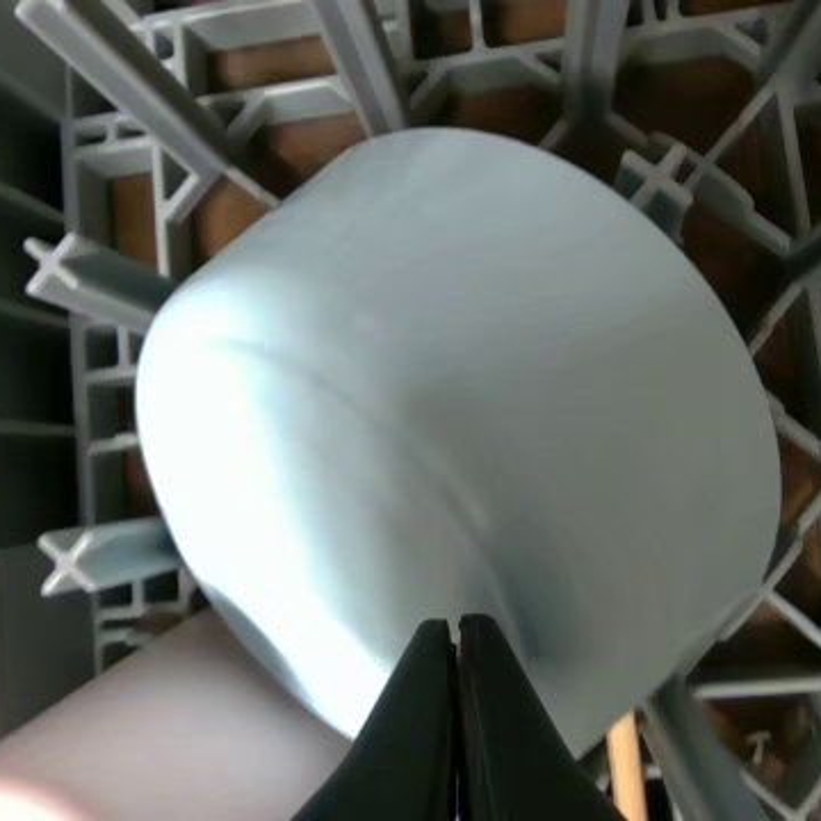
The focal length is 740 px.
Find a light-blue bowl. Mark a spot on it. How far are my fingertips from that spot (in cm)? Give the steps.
Where the fingertips would meet: pixel (438, 678), depth ≈ 9.5 cm
Light-blue bowl: pixel (448, 434), depth ≈ 10.0 cm
Forward = object depth - fingertip depth = 10.0 - 9.5 = 0.5 cm
Right of the fingertips ≈ 0.1 cm
Down from the fingertips ≈ -3.1 cm
Distance = √(forward² + right² + down²) = √(0.5² + 0.1² + (-3.1)²) = 3.1 cm
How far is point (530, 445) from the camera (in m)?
0.102
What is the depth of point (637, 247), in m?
0.109
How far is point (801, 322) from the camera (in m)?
0.189
